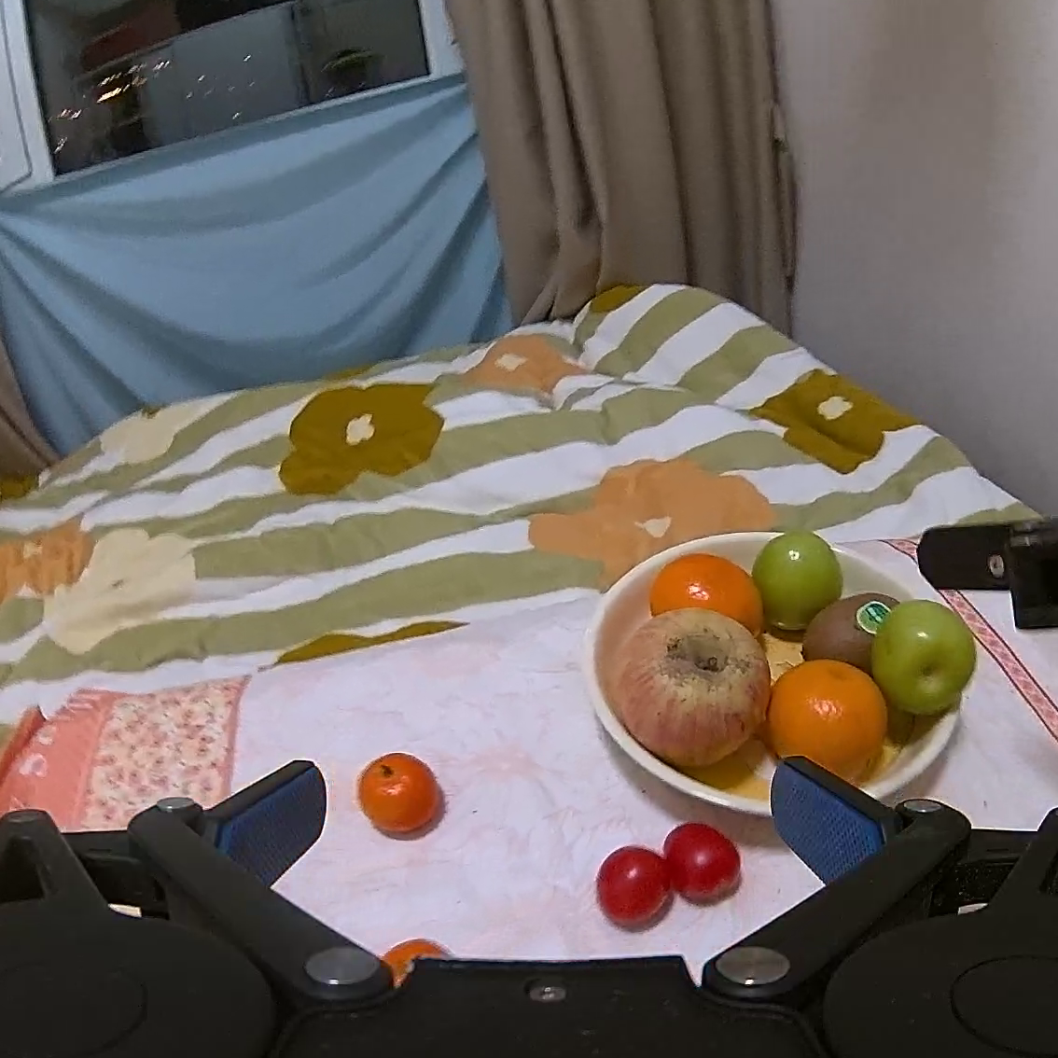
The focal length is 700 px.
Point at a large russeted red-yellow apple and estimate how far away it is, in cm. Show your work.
Location: (691, 682)
Endpoints: (637, 739), (746, 629)
Apparent size = sqrt((746 - 637)**2 + (739 - 629)**2) = 155 px
True size ~ 7.0 cm
Distance from the camera = focal length * true size / apparent size = 700 * 7.0 / 155 = 31.6 cm
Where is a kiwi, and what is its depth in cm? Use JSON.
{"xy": [842, 631], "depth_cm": 33.8}
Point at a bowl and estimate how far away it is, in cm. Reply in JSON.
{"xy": [914, 736], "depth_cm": 31.2}
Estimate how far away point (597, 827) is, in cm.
31.6
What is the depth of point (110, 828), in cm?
33.4
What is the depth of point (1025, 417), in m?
0.870
